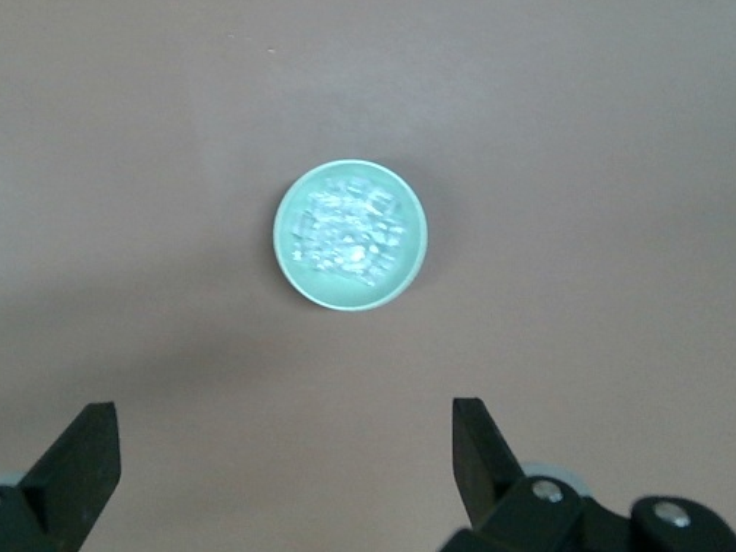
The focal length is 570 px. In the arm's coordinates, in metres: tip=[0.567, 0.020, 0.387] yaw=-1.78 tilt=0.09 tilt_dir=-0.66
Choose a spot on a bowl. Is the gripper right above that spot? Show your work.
Bowl: at (292, 266)
Where the gripper would land: (293, 254)
Offset right in the image ≈ -0.001 m
Offset up in the image ≈ -0.010 m
Image right, in the arm's axes = (cos(yaw), sin(yaw)) = (cos(-1.78), sin(-1.78)) = (-0.208, -0.978)
Image up, in the arm's axes = (-sin(yaw), cos(yaw)) = (0.978, -0.208)
Move = offset right * image right + offset up * image up = -0.001 * (-0.208, -0.978) + (-0.010) * (0.978, -0.208) = (-0.010, 0.003) m
Goal = tip + move = (0.567, 0.020) + (-0.010, 0.003) = (0.557, 0.023) m
Length of the move = sqrt((-0.010)^2 + 0.003^2) = 0.010 m
Lined up (within 0.02 m)? 0.010 < 0.02, so yes
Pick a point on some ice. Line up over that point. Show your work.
Ice: at (351, 228)
Where the gripper would land: (293, 254)
Offset right in the image ≈ 0.054 m
Offset up in the image ≈ 0.023 m
Image right, in the arm's axes = (cos(yaw), sin(yaw)) = (cos(-1.78), sin(-1.78)) = (-0.208, -0.978)
Image up, in the arm's axes = (-sin(yaw), cos(yaw)) = (0.978, -0.208)
Move = offset right * image right + offset up * image up = 0.054 * (-0.208, -0.978) + 0.023 * (0.978, -0.208) = (0.011, -0.058) m
Goal = tip + move = (0.567, 0.020) + (0.011, -0.058) = (0.578, -0.038) m
Length of the move = sqrt(0.011^2 + (-0.058)^2) = 0.059 m
Lined up already (within 0.02 m)? 0.059 >= 0.02, so no
